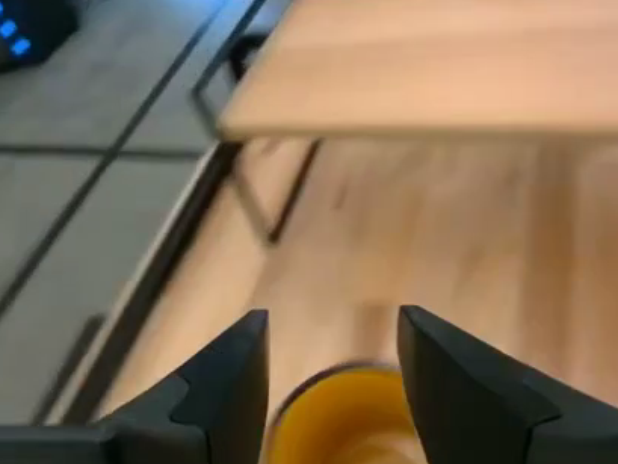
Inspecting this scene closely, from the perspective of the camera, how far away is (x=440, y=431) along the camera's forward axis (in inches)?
3.28

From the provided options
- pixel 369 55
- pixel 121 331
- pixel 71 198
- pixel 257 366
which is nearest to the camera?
pixel 257 366

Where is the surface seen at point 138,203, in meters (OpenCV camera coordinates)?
(-0.669, -0.112, 1.885)

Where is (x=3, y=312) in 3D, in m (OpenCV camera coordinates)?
(-1.095, 0.287, 1.686)

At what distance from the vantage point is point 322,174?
0.525 m

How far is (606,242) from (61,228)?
6.380ft

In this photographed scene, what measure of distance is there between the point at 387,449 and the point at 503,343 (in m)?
0.116

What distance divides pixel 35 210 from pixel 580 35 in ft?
7.128

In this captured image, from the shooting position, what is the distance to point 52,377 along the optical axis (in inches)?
56.87

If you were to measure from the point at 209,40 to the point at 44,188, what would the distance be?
116.2cm

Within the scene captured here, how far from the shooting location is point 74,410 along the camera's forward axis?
399 millimetres

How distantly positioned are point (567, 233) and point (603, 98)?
0.482 feet

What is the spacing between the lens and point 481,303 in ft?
1.268

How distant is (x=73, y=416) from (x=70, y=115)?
2462mm

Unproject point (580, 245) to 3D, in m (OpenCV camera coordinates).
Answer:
(0.216, 0.011, 0.398)

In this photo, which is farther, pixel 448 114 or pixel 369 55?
pixel 369 55

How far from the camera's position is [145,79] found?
2530 mm

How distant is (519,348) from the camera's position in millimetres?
357

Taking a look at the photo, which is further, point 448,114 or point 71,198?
point 71,198

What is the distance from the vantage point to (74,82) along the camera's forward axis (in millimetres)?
2724

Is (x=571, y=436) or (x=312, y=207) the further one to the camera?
(x=312, y=207)

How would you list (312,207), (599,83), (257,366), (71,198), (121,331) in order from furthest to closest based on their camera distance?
(71,198)
(312,207)
(121,331)
(599,83)
(257,366)

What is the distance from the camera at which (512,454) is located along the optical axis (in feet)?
0.203
